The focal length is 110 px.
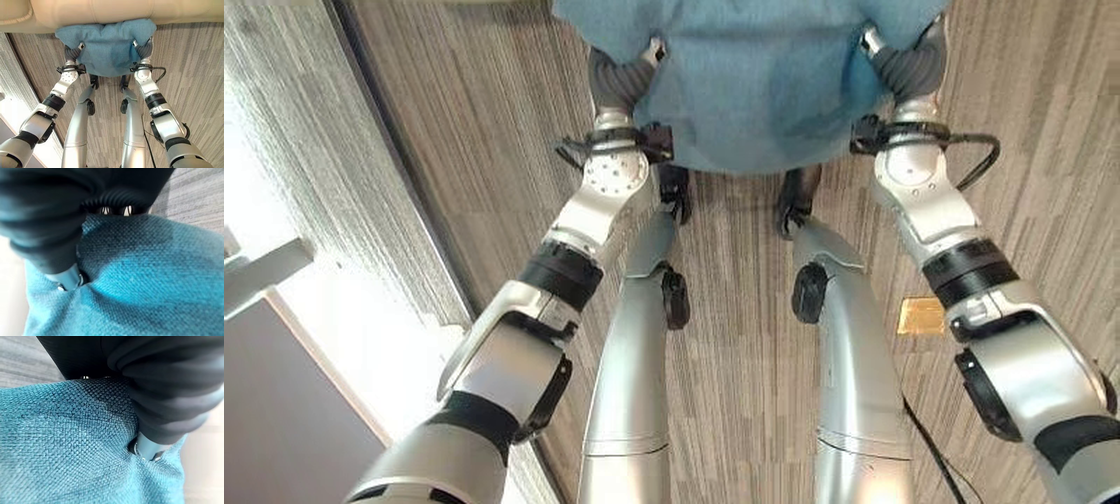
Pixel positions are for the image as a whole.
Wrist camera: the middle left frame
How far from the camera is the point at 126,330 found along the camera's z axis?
7.2cm

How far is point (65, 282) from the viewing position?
0.084m

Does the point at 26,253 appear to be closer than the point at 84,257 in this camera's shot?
Yes

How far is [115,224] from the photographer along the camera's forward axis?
78mm

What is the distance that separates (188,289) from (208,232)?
0.042 m

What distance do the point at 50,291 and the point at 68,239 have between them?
6.0 centimetres

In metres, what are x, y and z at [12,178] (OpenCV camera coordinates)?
(-0.032, -0.027, 0.037)

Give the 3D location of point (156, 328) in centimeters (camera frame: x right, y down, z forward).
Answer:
(3.1, 4.5, 7.0)

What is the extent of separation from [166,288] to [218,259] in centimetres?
4.0

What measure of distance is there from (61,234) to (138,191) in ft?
0.165

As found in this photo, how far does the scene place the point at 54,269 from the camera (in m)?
0.075

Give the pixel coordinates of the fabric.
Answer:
[147,284]

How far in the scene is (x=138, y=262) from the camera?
74 millimetres

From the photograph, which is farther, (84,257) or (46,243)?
(84,257)

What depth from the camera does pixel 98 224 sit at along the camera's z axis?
0.263ft

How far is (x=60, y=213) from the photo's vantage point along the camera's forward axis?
0.170ft

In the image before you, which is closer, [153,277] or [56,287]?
[153,277]

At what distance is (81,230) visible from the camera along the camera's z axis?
0.074 metres
